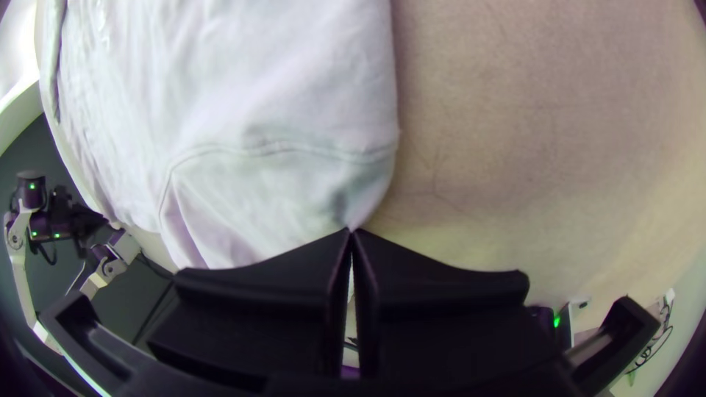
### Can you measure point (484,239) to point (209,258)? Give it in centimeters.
Somewhere around 18.4 centimeters.

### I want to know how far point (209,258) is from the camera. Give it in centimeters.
Roughly 16.3 centimeters from the viewpoint.

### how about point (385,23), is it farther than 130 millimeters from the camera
no

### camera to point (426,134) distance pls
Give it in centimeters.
Roughly 7.6 centimeters from the viewpoint.

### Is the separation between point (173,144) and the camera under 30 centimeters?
yes

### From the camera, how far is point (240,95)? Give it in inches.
Looks like 3.3 inches.

